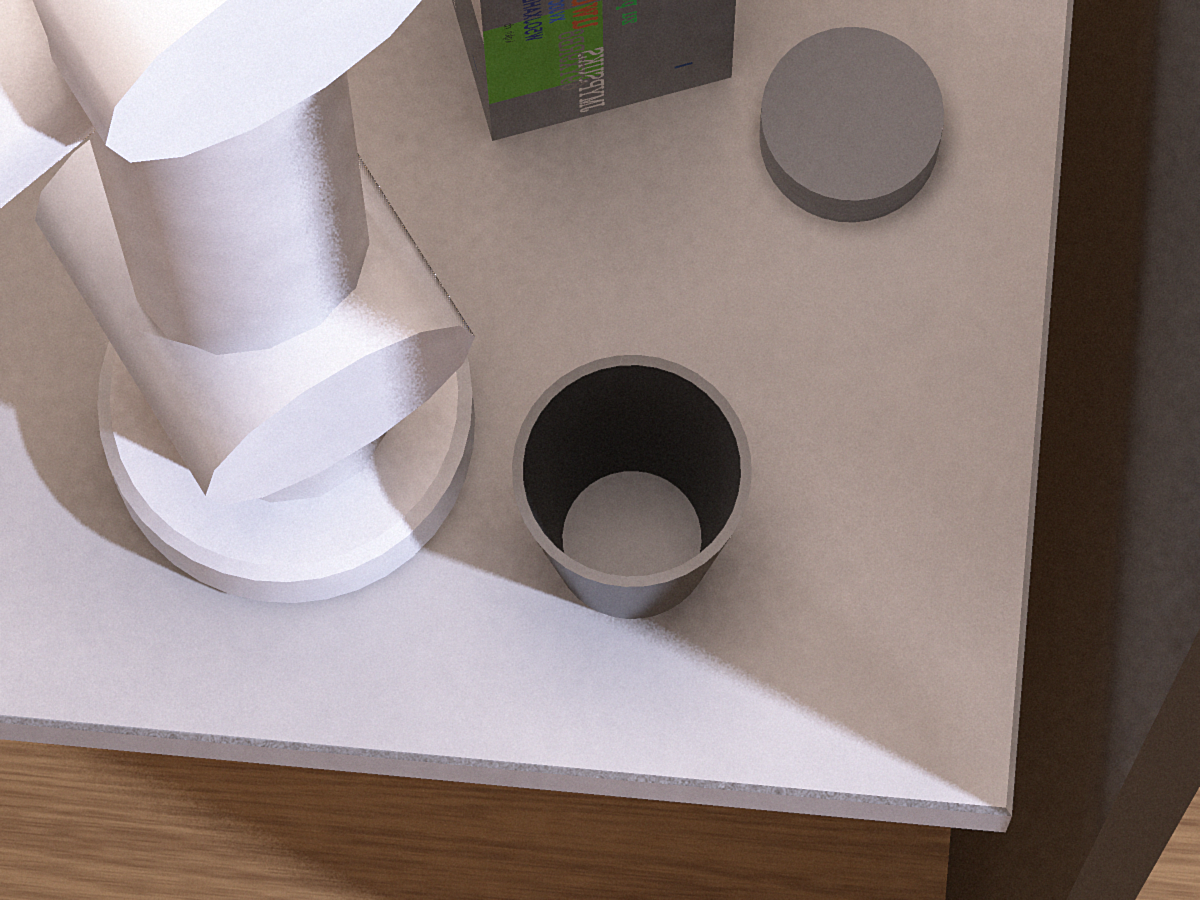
Does the cup at (631, 481) fall at a range of less than 2 feet from the camera?
[a] No
[b] Yes
[a] No
Estimate the camera's range to the spot at pixel (294, 516).
[a] 2.9 feet
[b] 4.8 feet
[c] 1.7 feet
[d] 8.0 feet
[b] 4.8 feet
What's the distance to the cylinder at (851, 124) from the camera position?
[a] 19.3 feet
[b] 2.5 feet
[c] 9.8 feet
[d] 4.9 feet
[d] 4.9 feet
Can you tell how far the spot at pixel (603, 473) is from the camera?
[a] 8.1 feet
[b] 4.9 feet
[b] 4.9 feet
Depth to the spot at pixel (584, 579), please.
[a] 7.5 feet
[b] 12.2 feet
[c] 4.6 feet
[d] 19.8 feet
[c] 4.6 feet
the depth at the spot at pixel (551, 467)?
[a] 2.4 feet
[b] 4.8 feet
[b] 4.8 feet
